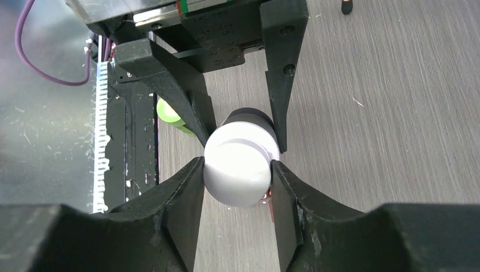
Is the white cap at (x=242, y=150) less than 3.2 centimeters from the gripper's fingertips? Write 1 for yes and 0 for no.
1
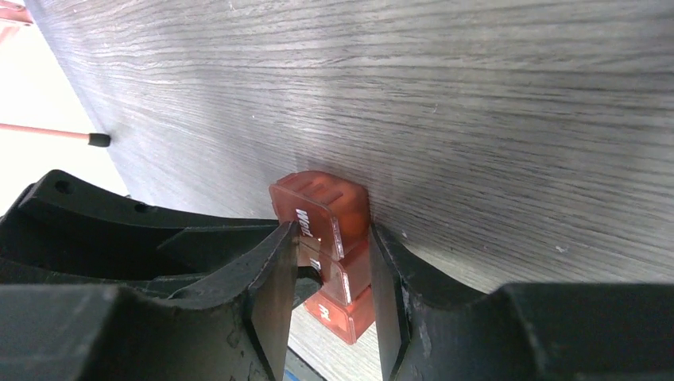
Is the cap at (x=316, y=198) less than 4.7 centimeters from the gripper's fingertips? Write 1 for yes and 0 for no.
1
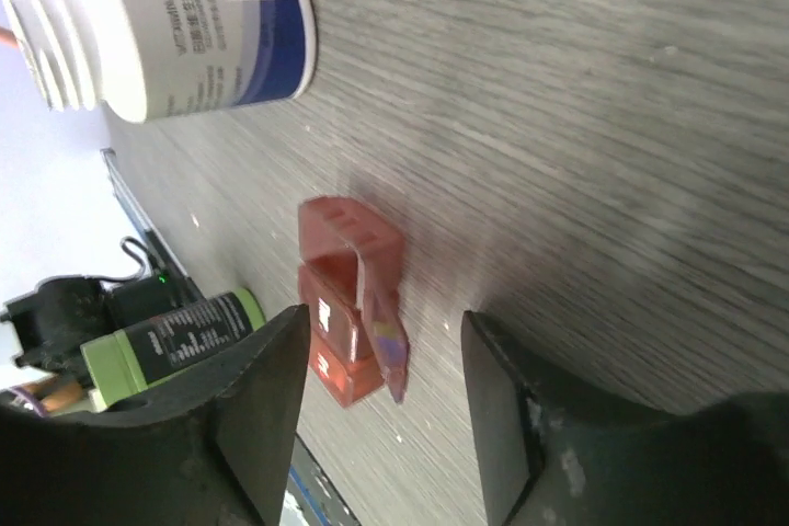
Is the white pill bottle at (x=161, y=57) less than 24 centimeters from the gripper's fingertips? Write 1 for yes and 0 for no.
1
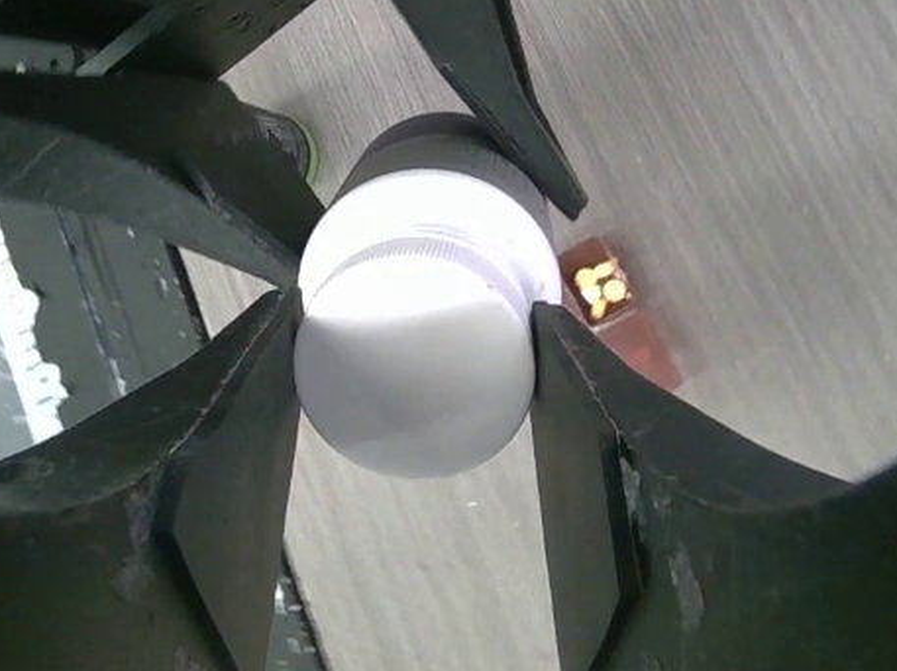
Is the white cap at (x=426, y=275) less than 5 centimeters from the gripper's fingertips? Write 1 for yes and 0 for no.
1
